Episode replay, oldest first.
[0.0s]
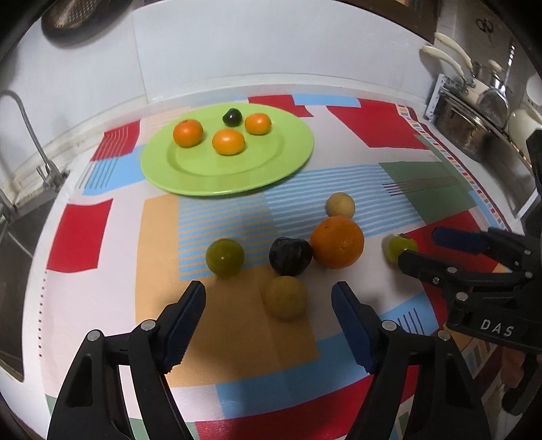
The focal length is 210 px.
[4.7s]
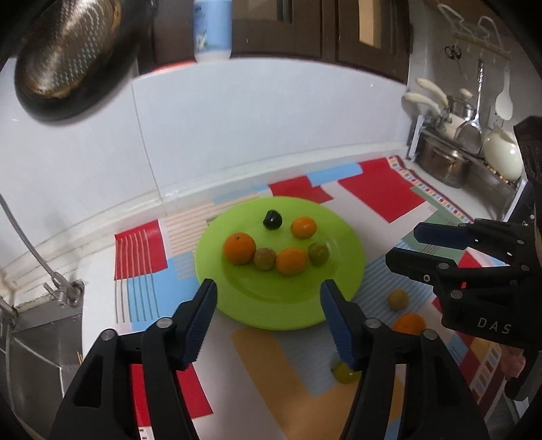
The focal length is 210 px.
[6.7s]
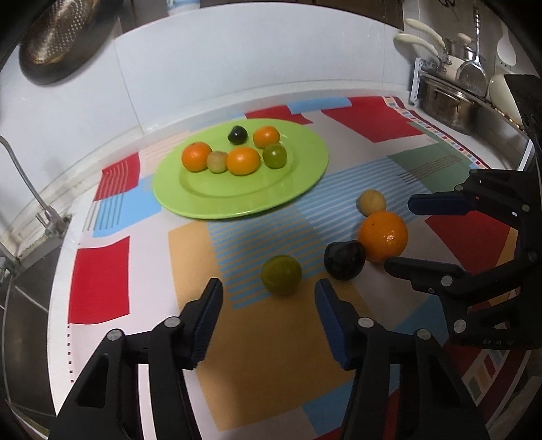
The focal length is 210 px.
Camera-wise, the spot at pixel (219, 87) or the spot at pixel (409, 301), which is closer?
The spot at pixel (409, 301) is closer to the camera.
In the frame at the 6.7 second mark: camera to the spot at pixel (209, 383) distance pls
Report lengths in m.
Depth: 0.104 metres.
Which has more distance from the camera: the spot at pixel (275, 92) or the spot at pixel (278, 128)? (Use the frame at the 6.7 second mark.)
The spot at pixel (275, 92) is deeper.
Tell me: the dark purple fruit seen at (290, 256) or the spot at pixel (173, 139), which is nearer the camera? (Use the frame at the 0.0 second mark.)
Pretty sure it's the dark purple fruit seen at (290, 256).
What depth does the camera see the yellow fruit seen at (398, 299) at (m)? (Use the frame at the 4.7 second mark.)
The yellow fruit seen at (398, 299) sits about 0.199 metres away.
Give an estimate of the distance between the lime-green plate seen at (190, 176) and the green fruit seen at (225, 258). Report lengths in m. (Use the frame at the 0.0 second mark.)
Around 0.110 metres.
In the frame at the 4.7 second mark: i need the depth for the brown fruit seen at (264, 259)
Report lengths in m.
Somewhere near 0.242 metres.
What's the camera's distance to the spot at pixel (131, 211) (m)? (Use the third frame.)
The camera is 0.223 metres from the spot at pixel (131, 211).
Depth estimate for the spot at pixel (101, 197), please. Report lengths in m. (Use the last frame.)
The camera is 0.243 metres from the spot at pixel (101, 197).
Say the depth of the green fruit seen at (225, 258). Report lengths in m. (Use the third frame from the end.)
Approximately 0.136 metres.
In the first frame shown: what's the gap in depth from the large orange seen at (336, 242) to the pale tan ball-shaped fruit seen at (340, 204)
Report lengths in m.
0.036 metres.
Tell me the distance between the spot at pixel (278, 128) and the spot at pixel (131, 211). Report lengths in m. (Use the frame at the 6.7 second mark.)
Estimated: 0.236 metres.
